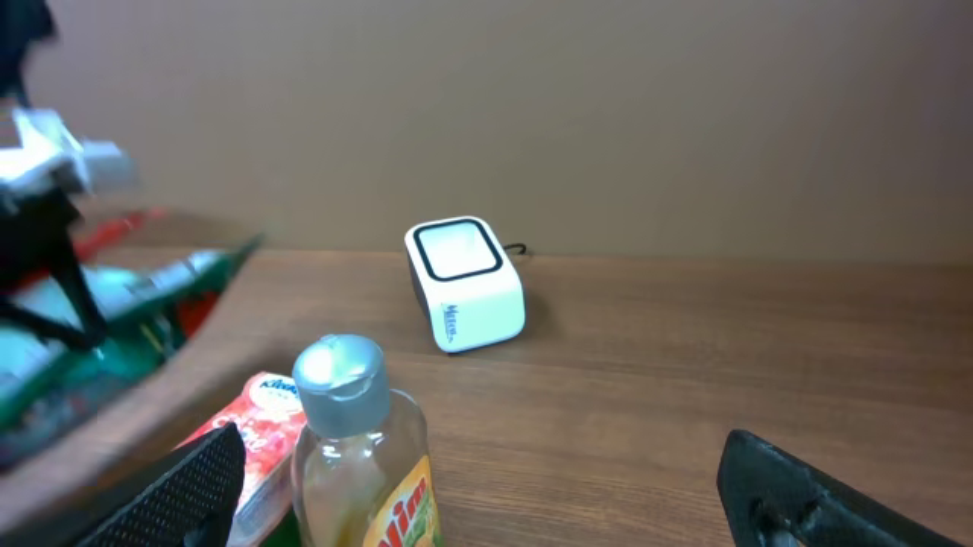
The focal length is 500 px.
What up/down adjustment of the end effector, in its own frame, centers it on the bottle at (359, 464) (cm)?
6.3 centimeters down
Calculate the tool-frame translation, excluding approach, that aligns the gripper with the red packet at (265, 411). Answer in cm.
10.1 centimeters left, 8.3 centimeters down
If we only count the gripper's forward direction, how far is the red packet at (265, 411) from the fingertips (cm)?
roughly 10.9 centimeters
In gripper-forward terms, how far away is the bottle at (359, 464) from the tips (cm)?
roughly 5.8 centimeters
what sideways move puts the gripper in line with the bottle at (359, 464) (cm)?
4.3 centimeters left
